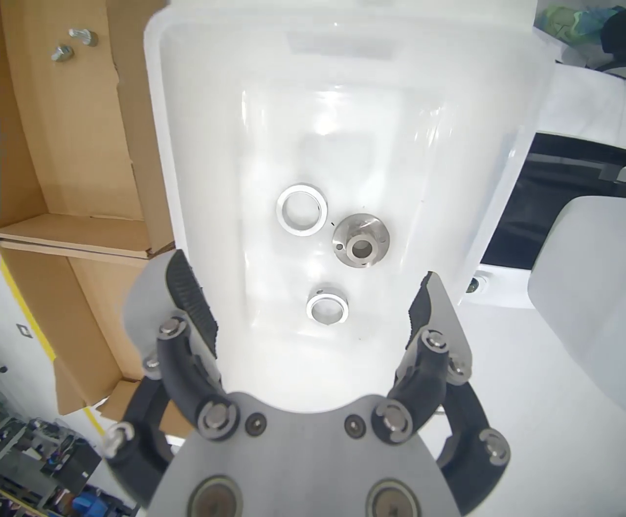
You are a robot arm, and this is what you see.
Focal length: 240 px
Operator: Which is the more faraway one, the hub @ x=361, y=240 or the tray @ x=161, y=122?
Robot: hub
Operator: Distance of pixel x=156, y=428 from the lens? Measure in inches.
Robot: 2.7
Operator: Say which is more distant from the camera: pixel x=488, y=360 or pixel x=305, y=99.
Robot: pixel x=488, y=360
Operator: Range to pixel x=319, y=146? Measure in inches.
Robot: 8.1
Operator: Pixel x=223, y=249 or pixel x=270, y=152, which one's closer?
Robot: pixel x=270, y=152
Operator: Depth reading at pixel x=114, y=225? Measure in inches.
Robot: 9.8
